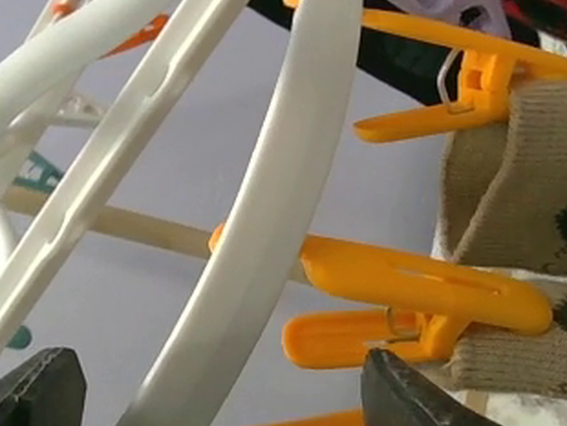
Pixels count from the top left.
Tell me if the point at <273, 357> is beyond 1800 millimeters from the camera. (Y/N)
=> N
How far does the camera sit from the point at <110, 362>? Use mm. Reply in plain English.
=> Relative to the camera, the point at <110, 362> sits at a depth of 771 millimeters.
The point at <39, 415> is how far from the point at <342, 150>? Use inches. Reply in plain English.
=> The real-world distance between the point at <342, 150> and the point at <39, 415> is approximately 31 inches.
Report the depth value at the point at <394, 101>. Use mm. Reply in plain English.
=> The point at <394, 101> lies at roughly 909 millimeters from the camera.
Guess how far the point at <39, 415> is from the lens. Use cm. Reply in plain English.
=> The camera sees the point at <39, 415> at a depth of 11 centimeters.
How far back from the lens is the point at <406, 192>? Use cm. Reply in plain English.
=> The z-distance from the camera to the point at <406, 192> is 90 centimeters.
